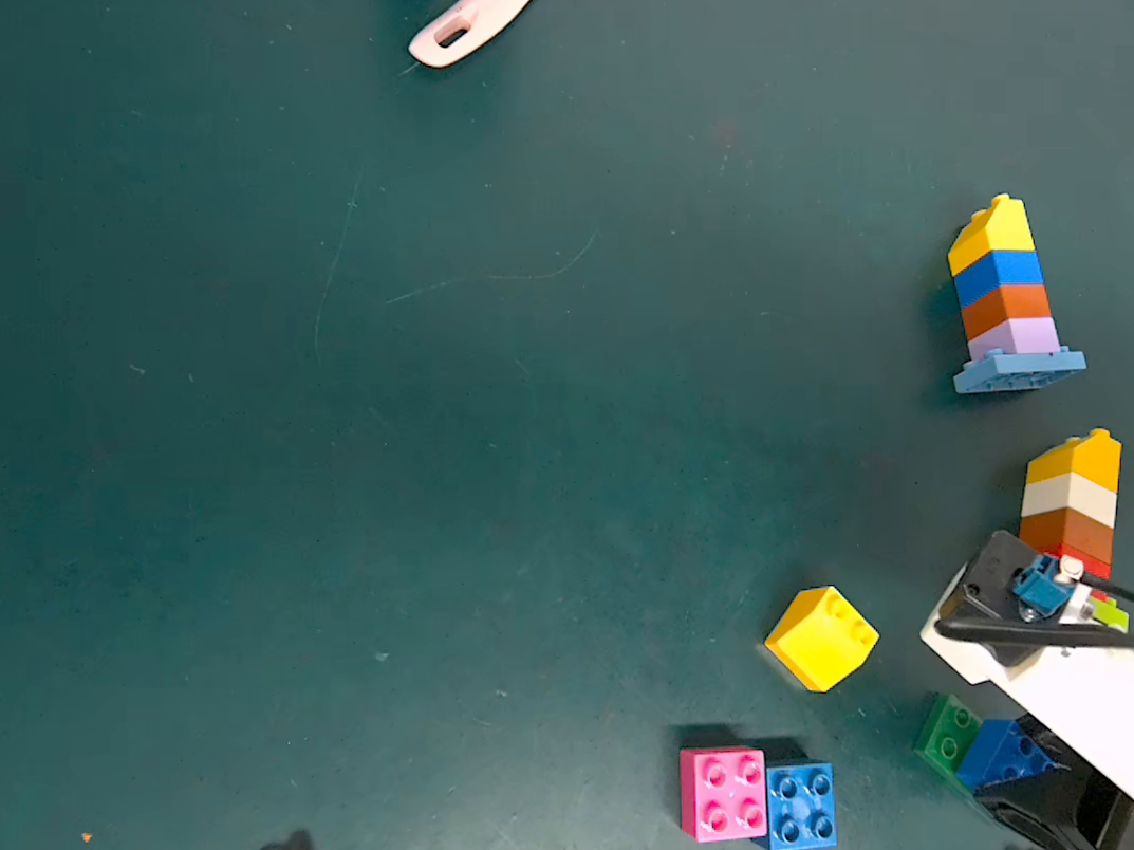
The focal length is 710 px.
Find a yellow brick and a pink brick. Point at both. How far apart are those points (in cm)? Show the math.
Yellow brick: pixel (820, 640), depth ≈ 31.1 cm
Pink brick: pixel (721, 772), depth ≈ 29.4 cm
Offset across the image ≈ 6.6 cm
Depth offset = 31.1 − 29.4 = 1.7 cm
Distance = √(offset across the image² + depth offset²) = √(6.6² + 1.7²) = 6.8 cm
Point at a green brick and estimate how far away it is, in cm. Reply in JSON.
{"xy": [947, 737], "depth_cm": 33.6}
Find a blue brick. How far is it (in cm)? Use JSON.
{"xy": [799, 786], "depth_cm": 30.7}
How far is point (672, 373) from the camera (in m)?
0.340
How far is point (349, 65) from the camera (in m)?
0.322
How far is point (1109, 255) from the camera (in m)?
0.448
